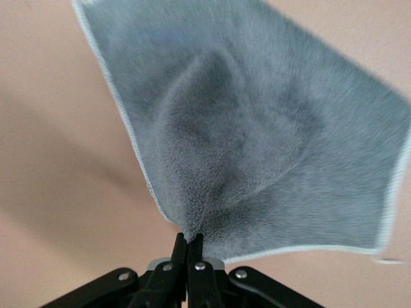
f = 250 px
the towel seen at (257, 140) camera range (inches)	7.4
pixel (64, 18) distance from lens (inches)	8.0
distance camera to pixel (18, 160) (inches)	9.7
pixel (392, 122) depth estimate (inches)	6.9
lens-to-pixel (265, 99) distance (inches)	7.3
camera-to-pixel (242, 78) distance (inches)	7.3
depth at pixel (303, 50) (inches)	6.9
